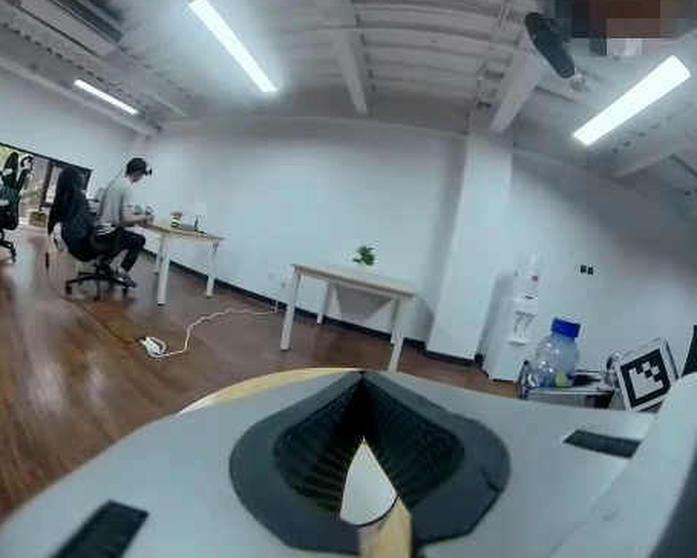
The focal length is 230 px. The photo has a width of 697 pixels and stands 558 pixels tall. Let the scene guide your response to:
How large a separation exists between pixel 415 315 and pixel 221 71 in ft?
12.533

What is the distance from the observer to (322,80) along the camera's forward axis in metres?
2.237

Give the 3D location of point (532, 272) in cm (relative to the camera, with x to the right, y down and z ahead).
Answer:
(180.3, -2.8, 189.6)

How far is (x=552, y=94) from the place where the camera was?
1337mm

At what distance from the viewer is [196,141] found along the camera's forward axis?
3.155m

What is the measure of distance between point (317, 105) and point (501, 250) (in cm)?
292.0

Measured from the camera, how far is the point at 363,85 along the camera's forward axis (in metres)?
1.961

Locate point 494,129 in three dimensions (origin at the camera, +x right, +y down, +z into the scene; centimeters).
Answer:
(158.6, -161.6, 193.7)

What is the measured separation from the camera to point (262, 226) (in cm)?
297.4

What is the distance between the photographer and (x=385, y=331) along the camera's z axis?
274.3cm

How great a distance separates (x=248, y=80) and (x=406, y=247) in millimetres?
3091

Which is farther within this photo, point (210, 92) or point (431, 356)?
point (210, 92)

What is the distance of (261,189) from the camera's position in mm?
2928

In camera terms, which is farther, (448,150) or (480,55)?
(448,150)

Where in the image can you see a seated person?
[123,219]

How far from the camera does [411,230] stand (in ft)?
8.310

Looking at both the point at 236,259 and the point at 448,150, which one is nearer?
the point at 448,150

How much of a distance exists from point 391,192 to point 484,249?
1225 mm
